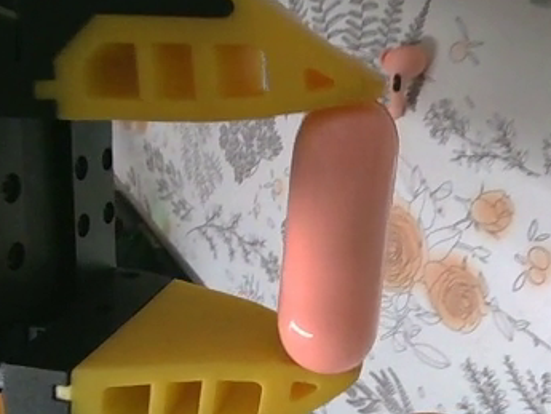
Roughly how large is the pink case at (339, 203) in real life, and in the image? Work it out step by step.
Real size ≈ 5.5 cm
Edges: (322, 373), (350, 106)
Size in pixels = √((350 − 322)² + (373 − 106)²) = 268 px
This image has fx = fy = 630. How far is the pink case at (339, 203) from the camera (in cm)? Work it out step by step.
Depth = focal length × real size / size in pixels = 630 × 5.5 / 268 = 12.9 cm
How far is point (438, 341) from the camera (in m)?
0.263
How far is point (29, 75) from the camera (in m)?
0.115
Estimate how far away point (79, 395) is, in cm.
13.1
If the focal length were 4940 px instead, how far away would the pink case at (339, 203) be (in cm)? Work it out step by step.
Depth = focal length × real size / size in pixels = 4940 × 5.5 / 268 = 101.4 cm
